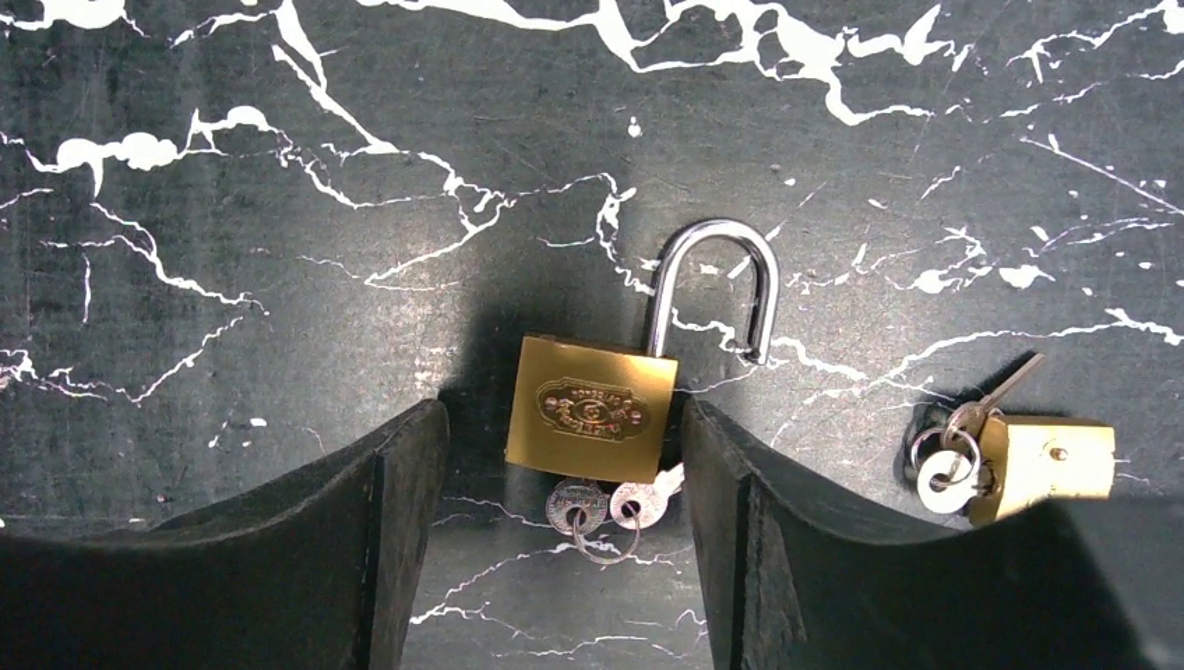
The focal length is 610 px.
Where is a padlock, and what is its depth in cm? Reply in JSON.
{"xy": [1046, 452], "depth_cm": 14.3}
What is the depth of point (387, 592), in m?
0.10
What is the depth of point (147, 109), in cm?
14.3
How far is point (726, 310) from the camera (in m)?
0.15
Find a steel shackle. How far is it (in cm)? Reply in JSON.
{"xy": [725, 229], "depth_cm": 14.5}
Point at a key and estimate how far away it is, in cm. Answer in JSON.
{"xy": [968, 419], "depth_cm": 14.7}
